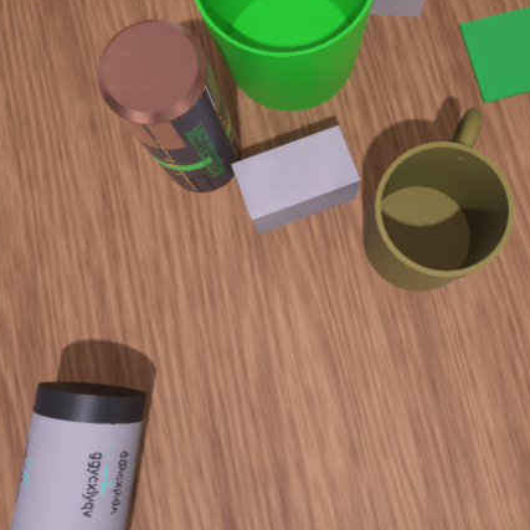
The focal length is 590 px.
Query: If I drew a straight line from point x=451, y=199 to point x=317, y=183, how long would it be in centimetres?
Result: Roughly 10 cm
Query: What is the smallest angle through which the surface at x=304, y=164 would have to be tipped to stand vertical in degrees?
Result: Roughly 90 deg
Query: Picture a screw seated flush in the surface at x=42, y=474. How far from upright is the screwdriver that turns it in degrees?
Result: Roughly 16 deg
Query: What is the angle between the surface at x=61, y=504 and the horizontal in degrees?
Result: Roughly 8 deg
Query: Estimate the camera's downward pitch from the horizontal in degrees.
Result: Roughly 81 deg
